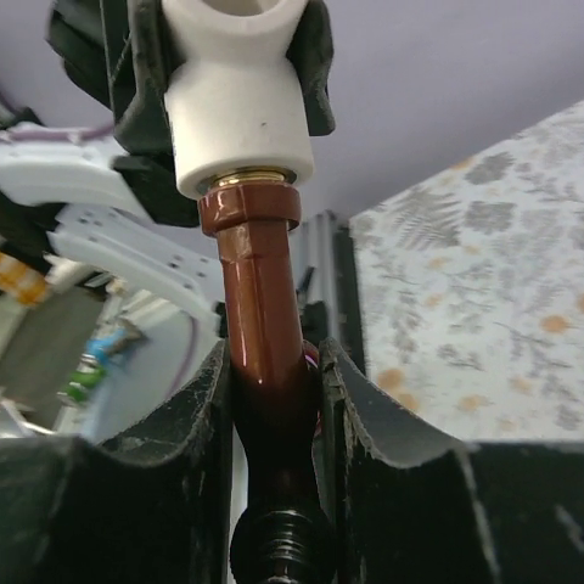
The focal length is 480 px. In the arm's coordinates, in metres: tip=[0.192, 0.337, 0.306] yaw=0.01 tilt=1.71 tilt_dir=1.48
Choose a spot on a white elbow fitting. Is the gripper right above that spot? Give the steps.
White elbow fitting: at (232, 97)
Spot straight below the gripper: below the image
Error right in the image ≈ 0.030 m
Error up in the image ≈ 0.015 m
Image right, in the arm's axes = (cos(yaw), sin(yaw)) = (cos(0.01), sin(0.01)) = (1.000, 0.010)
Image up, in the arm's axes = (-sin(yaw), cos(yaw)) = (-0.010, 1.000)
Move = error right × image right + error up × image up = 0.030 × (1.000, 0.010) + 0.015 × (-0.010, 1.000) = (0.030, 0.015) m
New position = tip + move = (0.192, 0.337) + (0.030, 0.015) = (0.222, 0.352) m
Length of the move = √(0.030² + 0.015²) = 0.034 m
Lined up (within 0.02 m)? 0.034 ≥ 0.02, so no
